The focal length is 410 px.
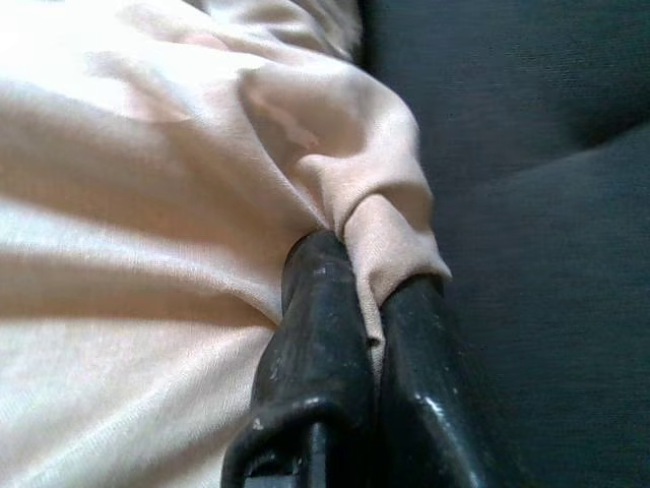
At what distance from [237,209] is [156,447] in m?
0.049

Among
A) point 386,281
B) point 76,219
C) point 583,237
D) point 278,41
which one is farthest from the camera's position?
point 583,237

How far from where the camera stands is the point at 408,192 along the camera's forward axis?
8.9 centimetres

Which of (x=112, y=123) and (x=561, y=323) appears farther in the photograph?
(x=561, y=323)

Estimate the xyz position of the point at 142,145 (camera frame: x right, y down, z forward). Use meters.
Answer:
(-0.037, -0.019, 0.085)

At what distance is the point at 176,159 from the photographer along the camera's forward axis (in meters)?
0.087

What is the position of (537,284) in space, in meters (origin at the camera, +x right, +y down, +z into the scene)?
(0.101, 0.022, 0.187)

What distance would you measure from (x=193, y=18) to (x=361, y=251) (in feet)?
0.289

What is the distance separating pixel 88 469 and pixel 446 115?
22.1 centimetres

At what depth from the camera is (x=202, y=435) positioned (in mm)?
73

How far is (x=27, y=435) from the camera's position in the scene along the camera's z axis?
0.240 ft

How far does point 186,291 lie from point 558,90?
0.188 m

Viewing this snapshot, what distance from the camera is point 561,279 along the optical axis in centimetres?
18.0

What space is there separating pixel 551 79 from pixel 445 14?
77 millimetres

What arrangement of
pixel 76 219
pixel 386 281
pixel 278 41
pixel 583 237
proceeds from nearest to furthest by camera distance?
pixel 386 281 < pixel 76 219 < pixel 278 41 < pixel 583 237

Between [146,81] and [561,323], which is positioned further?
[561,323]

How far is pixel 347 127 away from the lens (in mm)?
97

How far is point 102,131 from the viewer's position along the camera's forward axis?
84 mm

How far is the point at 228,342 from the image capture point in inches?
3.30

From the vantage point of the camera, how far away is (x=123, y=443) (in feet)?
0.238

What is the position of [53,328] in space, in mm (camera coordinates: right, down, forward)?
(-55, 19, 84)

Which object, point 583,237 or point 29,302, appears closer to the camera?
point 29,302

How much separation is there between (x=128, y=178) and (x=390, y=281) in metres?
0.060
